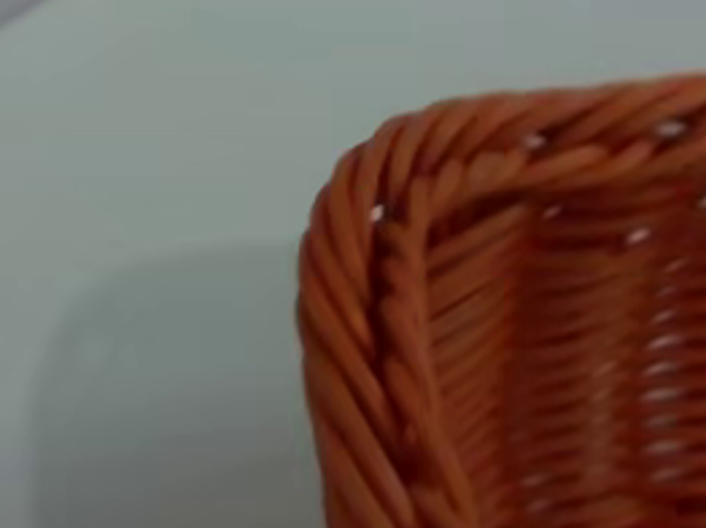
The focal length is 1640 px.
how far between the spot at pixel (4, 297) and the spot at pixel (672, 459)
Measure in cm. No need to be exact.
12 centimeters
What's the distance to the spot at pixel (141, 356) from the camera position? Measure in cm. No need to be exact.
31 centimeters
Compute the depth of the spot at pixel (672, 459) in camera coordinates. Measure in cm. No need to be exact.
30 centimeters
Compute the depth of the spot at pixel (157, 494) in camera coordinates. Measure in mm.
293 millimeters
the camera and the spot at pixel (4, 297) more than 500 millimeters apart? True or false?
false
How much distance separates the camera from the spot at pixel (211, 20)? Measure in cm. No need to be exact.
36 centimeters
